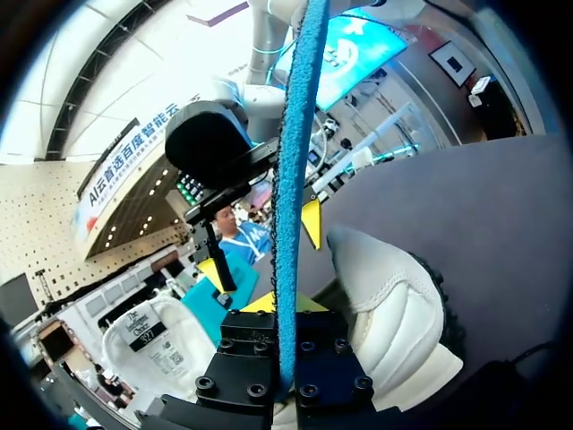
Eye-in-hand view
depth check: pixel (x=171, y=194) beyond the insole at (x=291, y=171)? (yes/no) yes
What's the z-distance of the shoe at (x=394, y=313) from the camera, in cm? around 6.2cm
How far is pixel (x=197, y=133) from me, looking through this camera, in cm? around 13.1cm
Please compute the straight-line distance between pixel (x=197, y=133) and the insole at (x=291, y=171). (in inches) around 5.0in
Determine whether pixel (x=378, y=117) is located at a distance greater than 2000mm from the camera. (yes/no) yes
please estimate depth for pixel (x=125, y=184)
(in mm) around 4512mm
